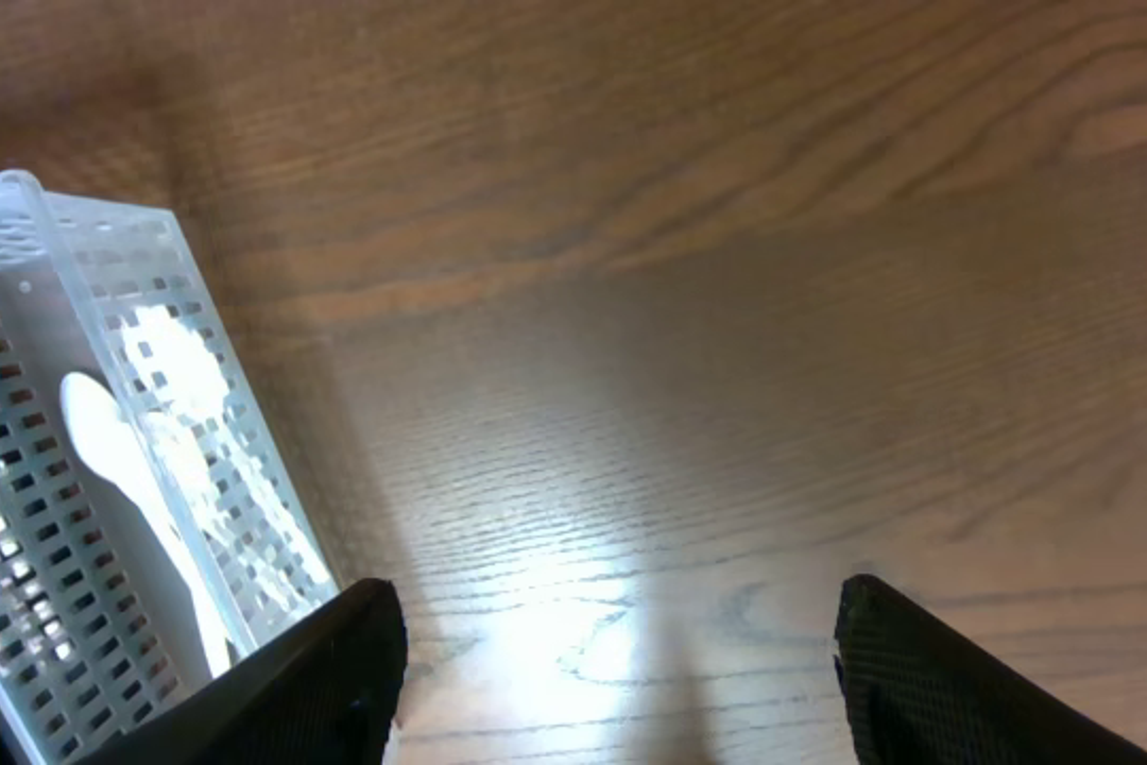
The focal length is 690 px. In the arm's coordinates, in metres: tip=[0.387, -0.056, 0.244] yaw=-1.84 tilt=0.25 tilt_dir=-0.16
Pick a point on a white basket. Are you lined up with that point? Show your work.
White basket: at (69, 283)
Spot straight below the gripper: (623, 355)
Error right in the image ~ -0.210 m
Error up in the image ~ 0.039 m
Image right, in the arm's axes = (cos(yaw), sin(yaw)) = (cos(-1.84), sin(-1.84)) = (-0.266, -0.964)
Image up, in the arm's axes = (-sin(yaw), cos(yaw)) = (0.964, -0.266)
Move = error right * image right + error up * image up = -0.210 * (-0.266, -0.964) + 0.039 * (0.964, -0.266) = (0.093, 0.192) m
New position = tip + move = (0.387, -0.056) + (0.093, 0.192) = (0.480, 0.136) m
Length of the move = sqrt(0.093**2 + 0.192**2) = 0.213 m
Lined up (within 0.02 m)? 0.213 >= 0.02, so no
